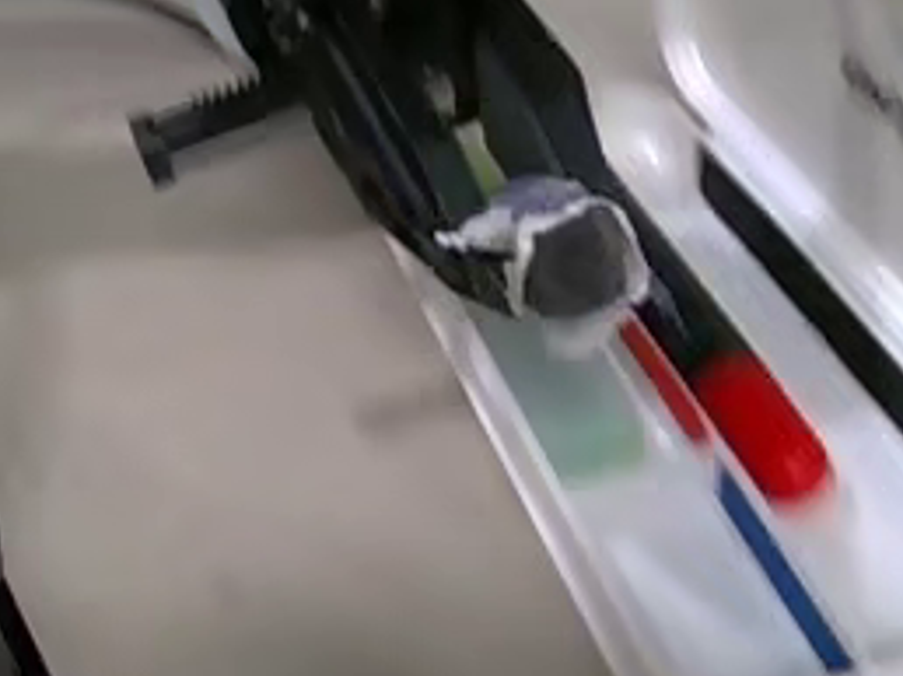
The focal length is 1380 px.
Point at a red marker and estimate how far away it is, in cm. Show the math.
Location: (747, 418)
Opposite edges: (718, 355), (811, 499)
Size in pixels = √((811 - 718)² + (499 - 355)²) = 171 px
Real size ≈ 3.7 cm
Depth = focal length × real size / size in pixels = 1380 × 3.7 / 171 = 29.9 cm
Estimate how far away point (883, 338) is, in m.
0.305
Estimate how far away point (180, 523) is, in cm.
28.8
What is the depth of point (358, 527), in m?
0.284
